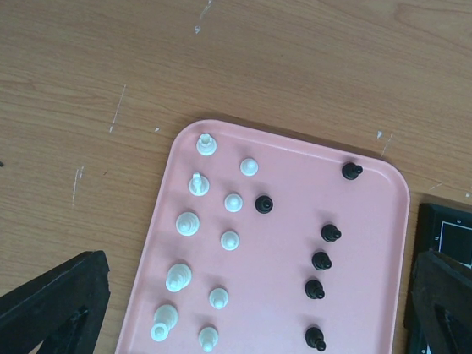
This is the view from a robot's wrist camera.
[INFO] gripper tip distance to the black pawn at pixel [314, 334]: 21.9 centimeters
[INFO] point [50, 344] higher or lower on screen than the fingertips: lower
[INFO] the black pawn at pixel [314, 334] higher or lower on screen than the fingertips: lower
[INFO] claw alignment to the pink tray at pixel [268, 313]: 0.6 centimeters right / 16.9 centimeters down
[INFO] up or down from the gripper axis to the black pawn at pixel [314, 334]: down
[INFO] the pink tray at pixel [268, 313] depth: 27.8 centimeters
